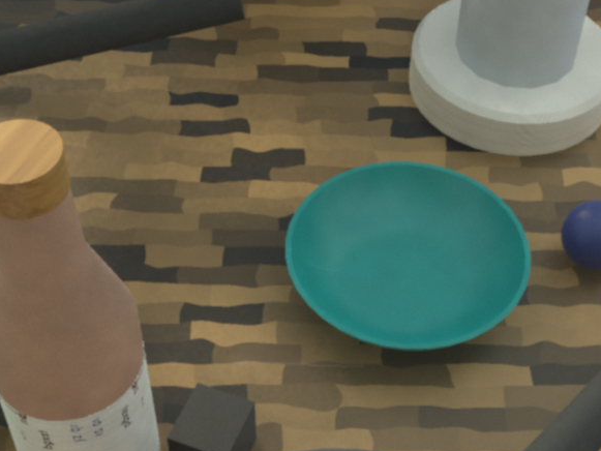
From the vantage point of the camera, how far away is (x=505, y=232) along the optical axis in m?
0.63

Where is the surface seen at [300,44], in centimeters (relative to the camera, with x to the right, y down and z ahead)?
(0.0, -12.3, 77.0)

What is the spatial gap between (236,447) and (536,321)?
187 millimetres

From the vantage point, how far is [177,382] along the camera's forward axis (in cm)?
58.7

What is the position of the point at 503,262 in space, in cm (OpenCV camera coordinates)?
(11.2, 2.0, 62.0)

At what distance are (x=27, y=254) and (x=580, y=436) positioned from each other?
22.7 centimetres

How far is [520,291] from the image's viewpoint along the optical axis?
0.59m

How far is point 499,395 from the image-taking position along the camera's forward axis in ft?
1.91

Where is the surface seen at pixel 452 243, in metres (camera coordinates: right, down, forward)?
(0.087, 0.010, 0.644)

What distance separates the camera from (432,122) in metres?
0.71

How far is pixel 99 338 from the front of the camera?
0.42 m

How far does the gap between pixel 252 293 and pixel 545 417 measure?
17.2 centimetres

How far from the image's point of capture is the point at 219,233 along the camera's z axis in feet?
2.15

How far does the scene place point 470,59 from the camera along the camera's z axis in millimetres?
697

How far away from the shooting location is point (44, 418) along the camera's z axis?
0.44 meters
